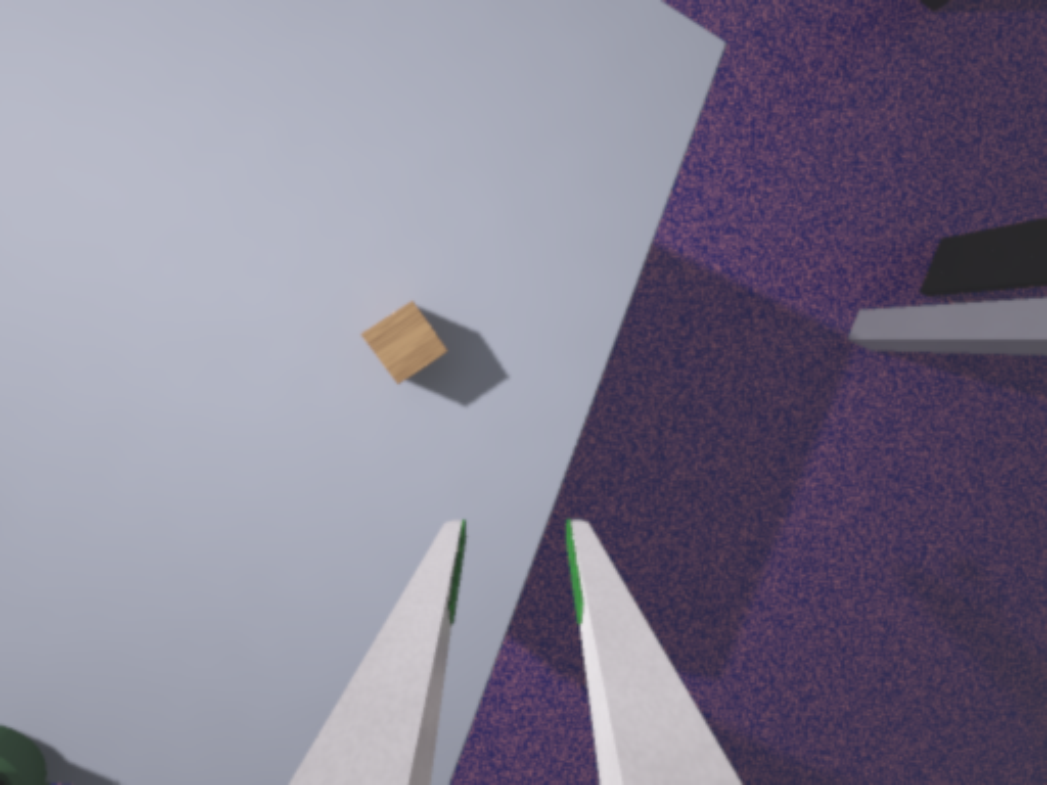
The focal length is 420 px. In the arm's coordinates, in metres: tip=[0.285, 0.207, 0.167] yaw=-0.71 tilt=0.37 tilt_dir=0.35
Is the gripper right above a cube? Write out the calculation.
Cube: pixel (403, 342)
Spot straight below the gripper: (457, 388)
Offset right in the picture ≈ -0.038 m
Offset up in the picture ≈ 0.037 m
Picture right, in the arm's axes = (cos(yaw), sin(yaw)) = (cos(-0.71), sin(-0.71)) = (0.758, -0.652)
Picture up, in the arm's axes = (-sin(yaw), cos(yaw)) = (0.652, 0.758)
Move = offset right * picture right + offset up * picture up = -0.038 * (0.758, -0.652) + 0.037 * (0.652, 0.758) = (-0.005, 0.053) m
New position = tip + move = (0.285, 0.207) + (-0.005, 0.053) = (0.280, 0.260) m
Length of the move = sqrt((-0.005)^2 + 0.053^2) = 0.053 m
Lined up (within 0.02 m)? 0.053 >= 0.02, so no
